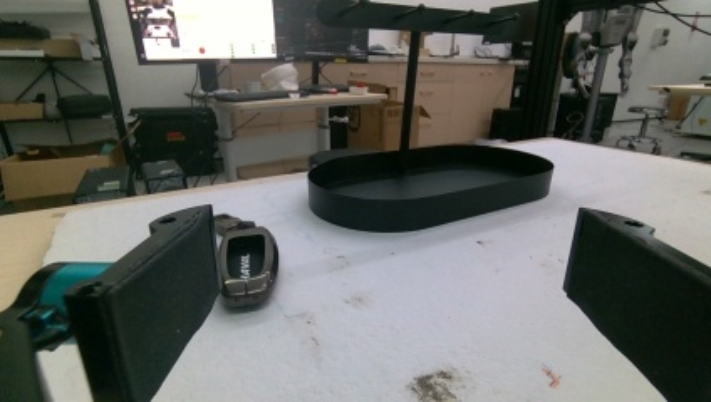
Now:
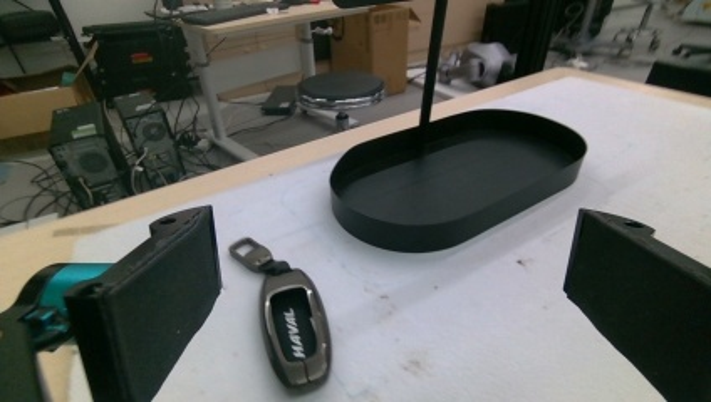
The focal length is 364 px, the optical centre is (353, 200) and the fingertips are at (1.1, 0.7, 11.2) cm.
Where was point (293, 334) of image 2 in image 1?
[244, 268]
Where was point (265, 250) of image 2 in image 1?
[237, 219]
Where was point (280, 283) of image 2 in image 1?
[242, 232]
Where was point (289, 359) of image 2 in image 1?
[233, 279]
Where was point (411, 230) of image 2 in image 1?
[377, 204]
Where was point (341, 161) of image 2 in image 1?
[322, 165]
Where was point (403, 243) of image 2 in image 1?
[368, 221]
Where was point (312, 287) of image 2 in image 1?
[272, 237]
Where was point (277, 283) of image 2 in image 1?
[239, 232]
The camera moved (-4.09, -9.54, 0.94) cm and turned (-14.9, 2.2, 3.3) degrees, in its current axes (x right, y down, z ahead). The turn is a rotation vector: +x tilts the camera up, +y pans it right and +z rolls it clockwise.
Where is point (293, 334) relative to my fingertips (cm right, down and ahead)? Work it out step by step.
Same point in image 1: (244, 268)
Lens distortion: small
With the camera's turn undone = (244, 268) rotated by (14.9, -2.2, -3.3) degrees = (232, 179)
Shift in y = 179 - 334 = -155 px
Pixels from centre = 179 - 200 = -21 px
Depth = (focal length × move down - pixels from centre × move ahead) / shift = (364 × (-9.54) - (-21) × 0.94) / (-155) = (-3472.56 - (-19.74)) / (-155) = -3452.82 / (-155) = 22.3 cm
Right of the camera = (x - centre x) × depth / focal length = (293 - 353) × 22.3 / 364 = -3.7 cm
Down from the camera = (y - centre y) × depth / focal length = (334 - 200) × 22.3 / 364 = 8.2 cm
From the fingertips = (right, down, depth) - fingertips = (-3.7, 8.2, 22.3) - (1.1, 0.7, 11.2) = (-4.8, 7.5, 11.1) cm
Between the fingers? no
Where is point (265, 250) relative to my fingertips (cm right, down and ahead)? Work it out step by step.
Same point in image 1: (237, 219)
Lens distortion: small
With the camera's turn undone = (237, 219) rotated by (14.9, -2.2, -3.3) degrees = (218, 130)
Shift in y = 130 - 250 = -120 px
Pixels from centre = 130 - 200 = -70 px
Depth = (focal length × move down - pixels from centre × move ahead) / shift = (364 × (-9.54) - (-70) × 0.94) / (-120) = (-3472.56 - (-65.8)) / (-120) = -3406.76 / (-120) = 28.4 cm
Right of the camera = (x - centre x) × depth / focal length = (265 - 353) × 28.4 / 364 = -6.9 cm
Down from the camera = (y - centre y) × depth / focal length = (250 - 200) × 28.4 / 364 = 3.9 cm
From the fingertips = (right, down, depth) - fingertips = (-6.9, 3.9, 28.4) - (1.1, 0.7, 11.2) = (-8.0, 3.2, 17.2) cm
Between the fingers? no
